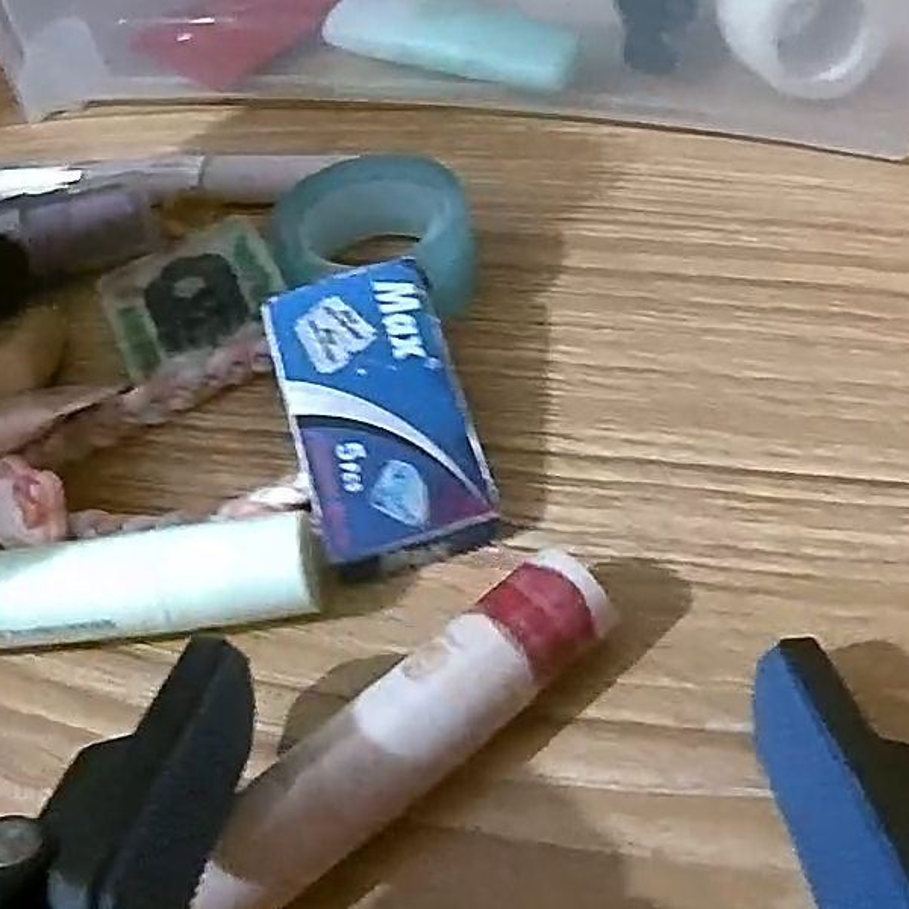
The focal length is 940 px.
Operator: Suppose the frame gets spun around a half turn. Would the long mint tube at [46, 594] then be to the left or right of the white tape roll at [803, 11]?
Robot: Right.
Operator: Which side of the white tape roll at [803, 11] is the red-capped tube at [424, 753] not on, left or right?
Robot: Right.
Operator: If a person described the red-capped tube at [424, 753] as being to the left of the long mint tube at [46, 594] here, did they make an error?
Robot: Yes.
Operator: Suppose a depth-based mist overlay is applied to the picture. Which of the red-capped tube at [424, 753] or the white tape roll at [803, 11] would be hidden more by the mist?
Robot: The white tape roll.
Operator: With two side-by-side cameras at this spot, which would have the bigger pixel offset between views: the long mint tube at [46, 594] or the pale green tube at [455, 41]?
Robot: The long mint tube.
